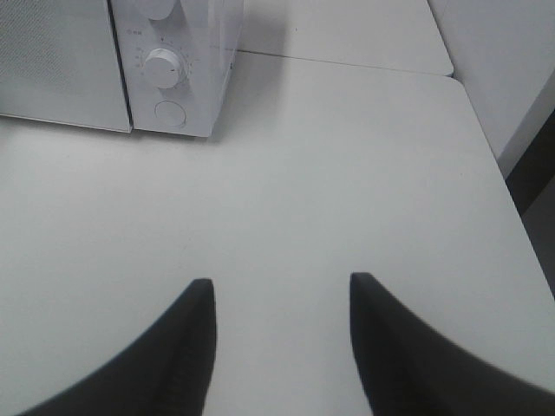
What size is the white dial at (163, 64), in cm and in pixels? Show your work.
True span ≈ 3.8 cm
Edge pixels: (163, 48), (163, 87)
Apparent span = 87 - 48 = 39 px
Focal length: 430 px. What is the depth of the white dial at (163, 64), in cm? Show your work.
Depth = focal length × true span / apparent span = 430 × 3.8 / 39 = 41.9 cm
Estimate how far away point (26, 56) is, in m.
0.45
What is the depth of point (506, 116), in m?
0.56
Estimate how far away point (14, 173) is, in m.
0.47
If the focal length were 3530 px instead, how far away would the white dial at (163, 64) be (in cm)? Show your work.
Depth = focal length × true span / apparent span = 3530 × 3.8 / 39 = 343.9 cm
